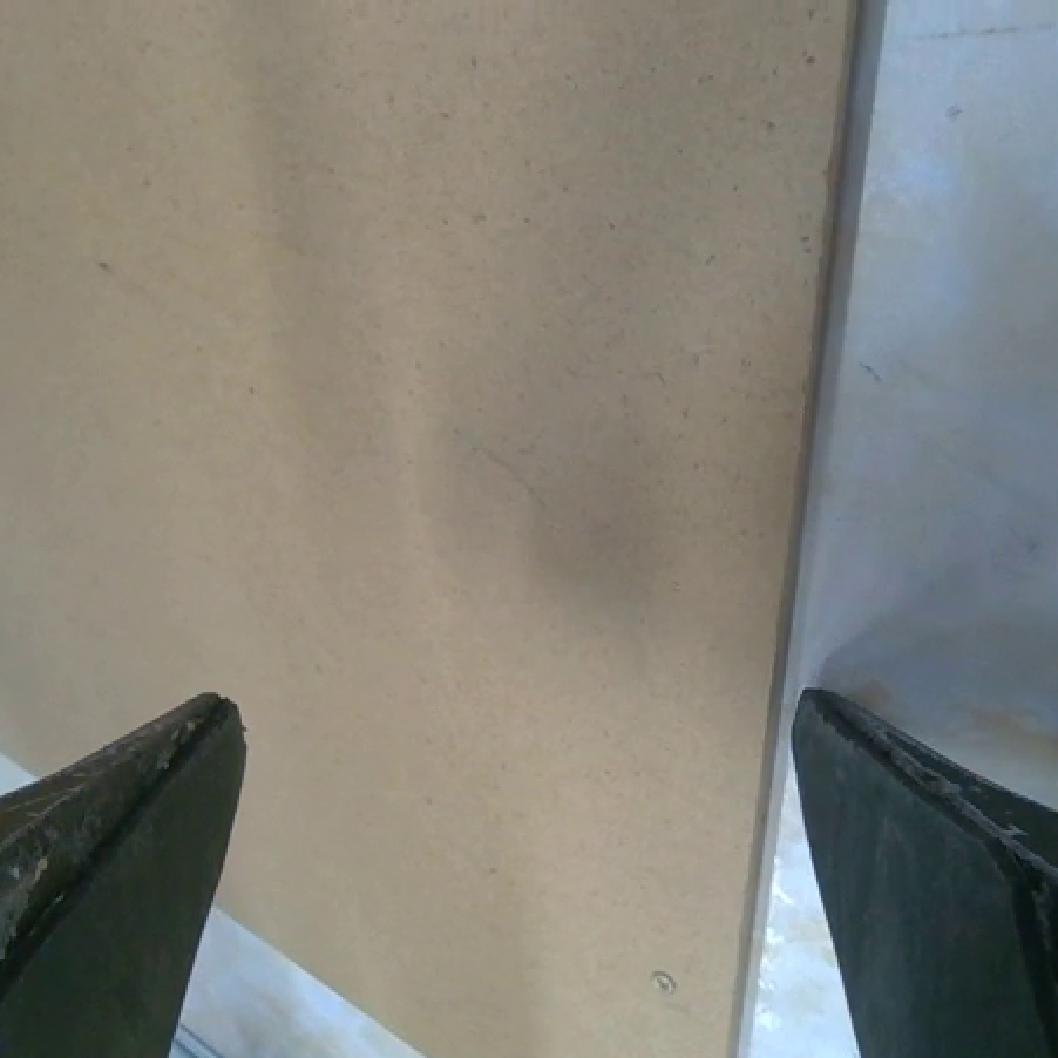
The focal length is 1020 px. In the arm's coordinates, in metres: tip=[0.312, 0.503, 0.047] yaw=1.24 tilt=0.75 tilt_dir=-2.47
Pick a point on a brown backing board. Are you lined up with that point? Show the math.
Brown backing board: at (327, 282)
Going straight down, the gripper lands at: (614, 638)
Offset right in the picture ≈ -0.057 m
Offset up in the picture ≈ 0.050 m
Picture right, in the arm's axes = (cos(yaw), sin(yaw)) = (cos(1.24), sin(1.24)) = (0.325, 0.946)
Picture up, in the arm's axes = (-sin(yaw), cos(yaw)) = (-0.946, 0.325)
Move = offset right * picture right + offset up * picture up = -0.057 * (0.325, 0.946) + 0.050 * (-0.946, 0.325) = (-0.066, -0.038) m
Target = tip + move = (0.312, 0.503) + (-0.066, -0.038) = (0.246, 0.465) m
Distance to move = sqrt((-0.066)^2 + (-0.038)^2) = 0.076 m
Lined up (within 0.02 m)? 0.076 >= 0.02, so no
